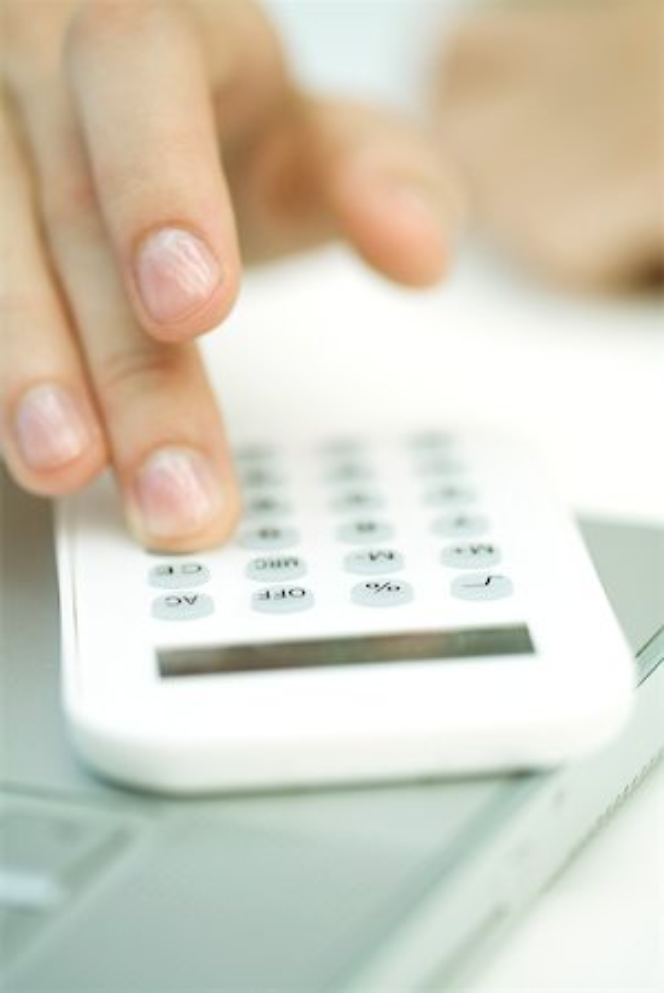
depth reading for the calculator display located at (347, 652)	337mm.
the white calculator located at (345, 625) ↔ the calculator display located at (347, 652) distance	9mm.
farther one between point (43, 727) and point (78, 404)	Point (78, 404).
